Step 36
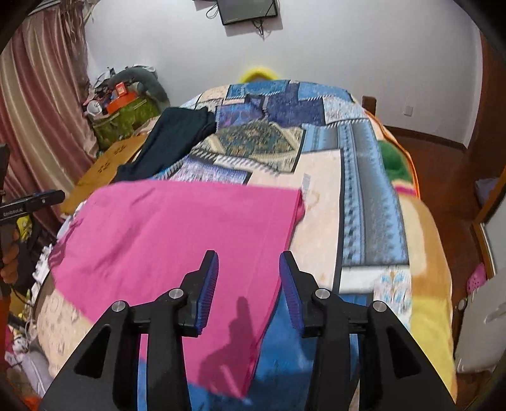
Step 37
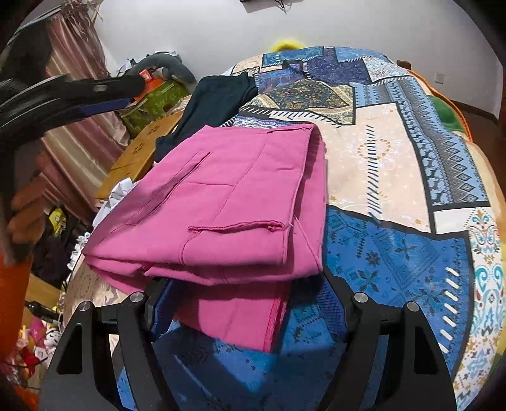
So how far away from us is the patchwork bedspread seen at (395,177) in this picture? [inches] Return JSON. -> {"value_in": 7.0}
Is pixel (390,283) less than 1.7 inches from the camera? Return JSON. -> {"value": false}
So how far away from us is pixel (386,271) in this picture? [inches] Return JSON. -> {"value_in": 4.5}
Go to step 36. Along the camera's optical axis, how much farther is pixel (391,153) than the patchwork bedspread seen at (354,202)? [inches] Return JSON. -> {"value_in": 2.5}
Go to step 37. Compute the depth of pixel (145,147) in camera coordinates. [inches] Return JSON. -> {"value_in": 28.9}
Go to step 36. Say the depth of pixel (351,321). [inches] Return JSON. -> {"value_in": 2.4}
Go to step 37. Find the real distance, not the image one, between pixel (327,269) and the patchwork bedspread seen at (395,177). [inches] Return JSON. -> {"value_in": 6.6}
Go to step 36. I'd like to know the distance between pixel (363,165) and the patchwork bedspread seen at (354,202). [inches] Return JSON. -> {"value_in": 4.9}
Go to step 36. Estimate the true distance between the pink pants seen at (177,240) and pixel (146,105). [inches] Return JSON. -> {"value_in": 70.2}
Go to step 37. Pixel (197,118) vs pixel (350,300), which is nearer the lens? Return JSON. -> {"value": "pixel (350,300)"}
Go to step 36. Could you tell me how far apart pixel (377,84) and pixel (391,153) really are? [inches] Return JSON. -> {"value_in": 52.0}
